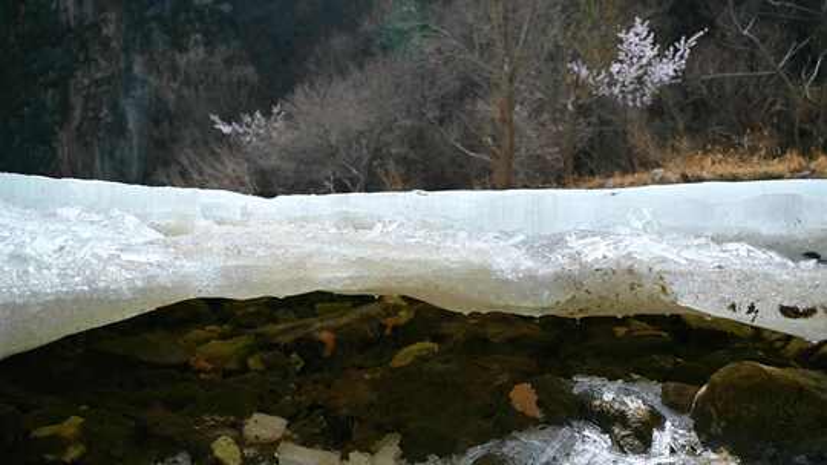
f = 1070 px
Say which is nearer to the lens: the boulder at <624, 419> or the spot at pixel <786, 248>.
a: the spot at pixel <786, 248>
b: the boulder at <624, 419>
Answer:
b
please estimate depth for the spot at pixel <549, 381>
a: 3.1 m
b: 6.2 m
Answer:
a
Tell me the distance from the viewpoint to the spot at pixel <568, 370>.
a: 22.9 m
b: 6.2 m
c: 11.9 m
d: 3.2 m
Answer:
d
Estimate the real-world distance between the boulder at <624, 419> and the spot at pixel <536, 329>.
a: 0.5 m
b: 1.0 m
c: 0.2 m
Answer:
a
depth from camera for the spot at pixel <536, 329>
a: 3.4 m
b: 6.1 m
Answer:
a
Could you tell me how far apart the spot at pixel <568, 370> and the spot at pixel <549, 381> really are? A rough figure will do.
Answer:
0.1 m
